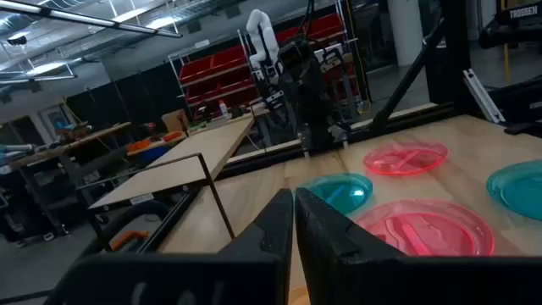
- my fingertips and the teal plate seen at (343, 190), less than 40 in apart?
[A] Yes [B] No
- A
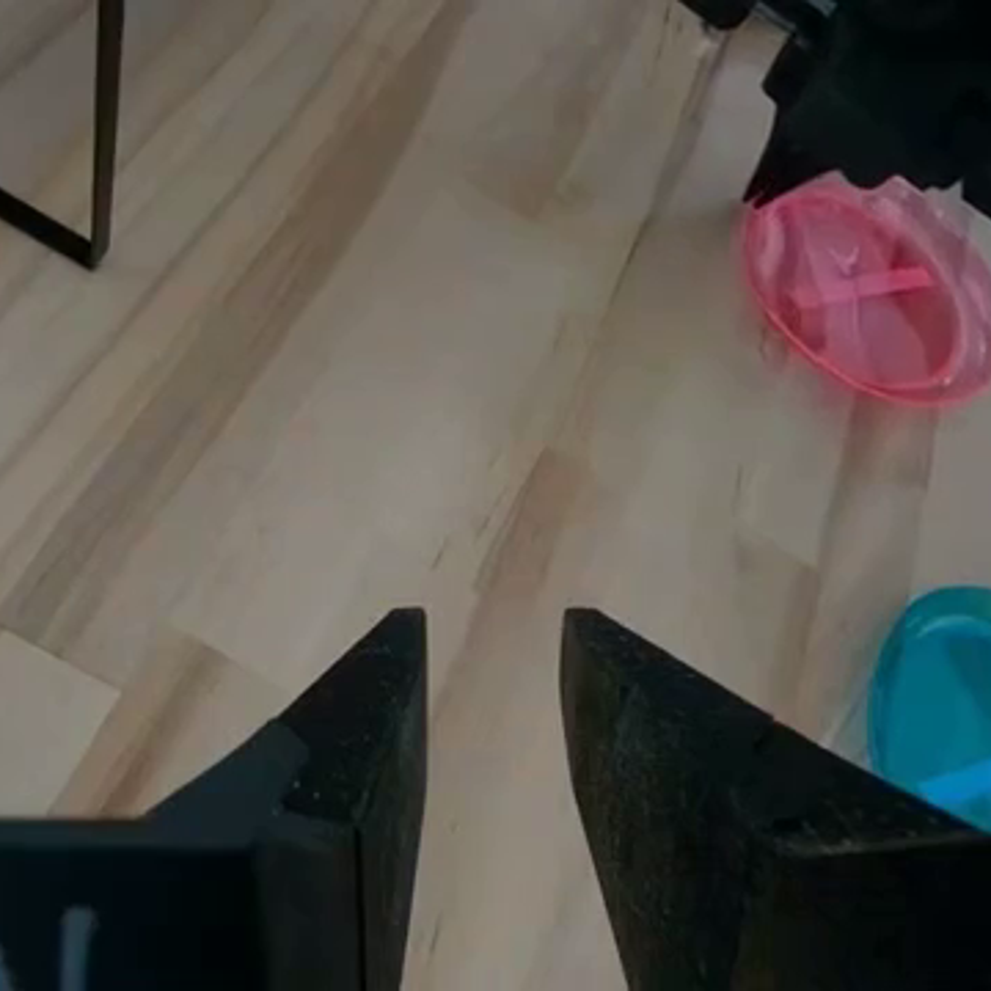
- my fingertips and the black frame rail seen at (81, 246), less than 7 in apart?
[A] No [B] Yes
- A
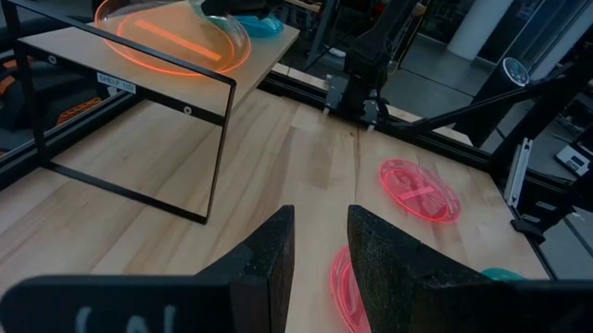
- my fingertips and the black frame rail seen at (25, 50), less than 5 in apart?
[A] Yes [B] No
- B
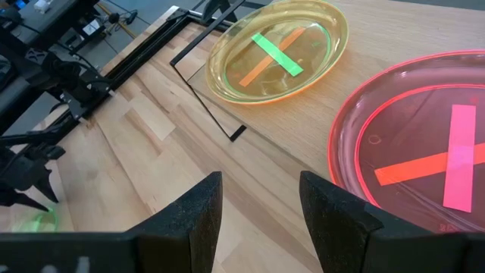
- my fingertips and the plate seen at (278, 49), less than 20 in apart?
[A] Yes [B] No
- A
